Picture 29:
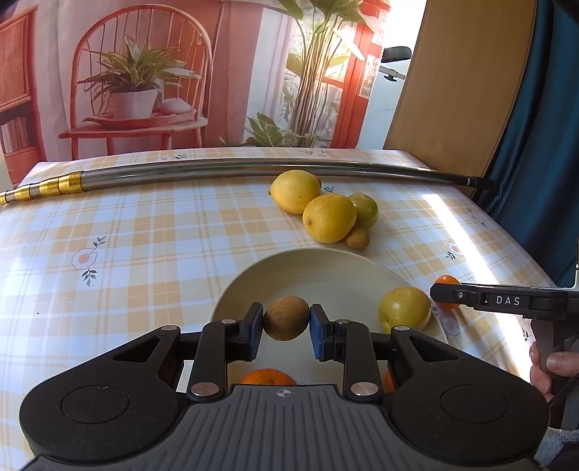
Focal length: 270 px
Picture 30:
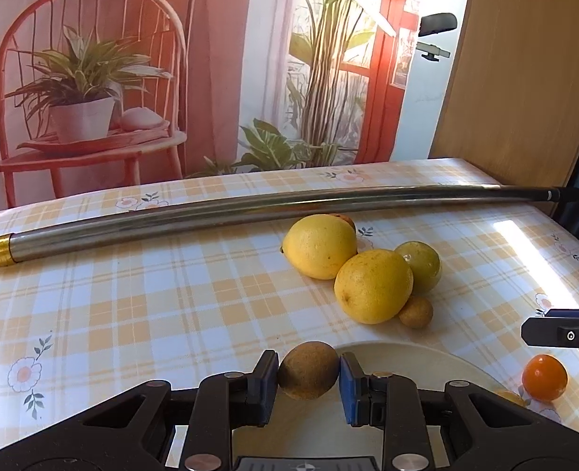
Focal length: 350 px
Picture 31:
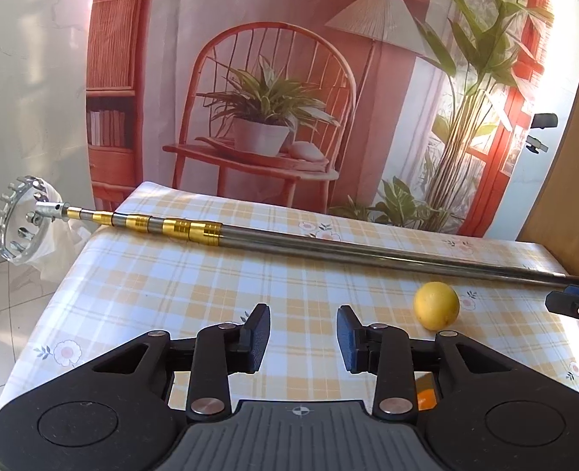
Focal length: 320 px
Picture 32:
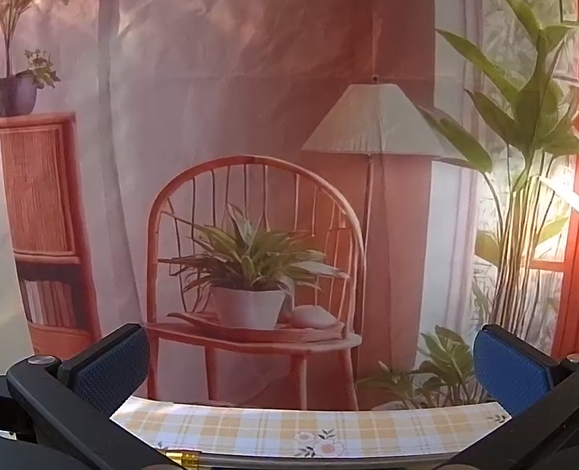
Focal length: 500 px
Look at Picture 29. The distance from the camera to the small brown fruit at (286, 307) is 0.13 m.
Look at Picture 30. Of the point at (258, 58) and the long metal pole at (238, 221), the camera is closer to the long metal pole at (238, 221).
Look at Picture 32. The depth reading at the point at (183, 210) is 0.89 m.
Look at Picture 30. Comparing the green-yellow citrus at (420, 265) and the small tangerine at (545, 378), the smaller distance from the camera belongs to the small tangerine.
